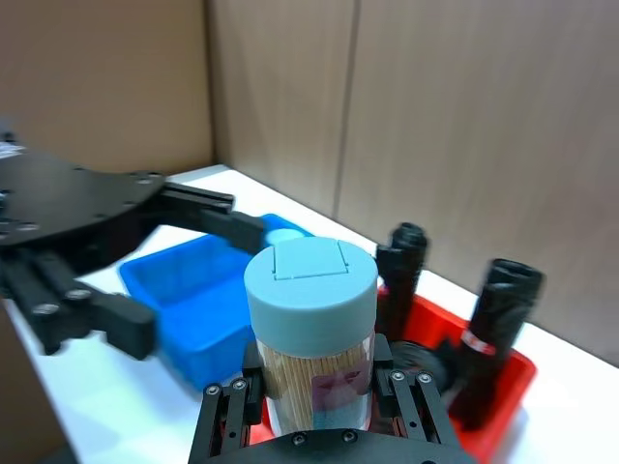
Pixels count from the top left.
[INFO] more distant of the spot at pixel 242,342 / the spot at pixel 412,442: The spot at pixel 242,342.
[INFO] more distant of the spot at pixel 244,174 / the spot at pixel 141,354: The spot at pixel 244,174.
[INFO] more distant of the spot at pixel 488,439 / the spot at pixel 295,193: The spot at pixel 295,193.
[INFO] the spot at pixel 327,54 camera range: 616 mm.
[INFO] real distance the spot at pixel 242,342 to the spot at pixel 327,54: 473 mm.
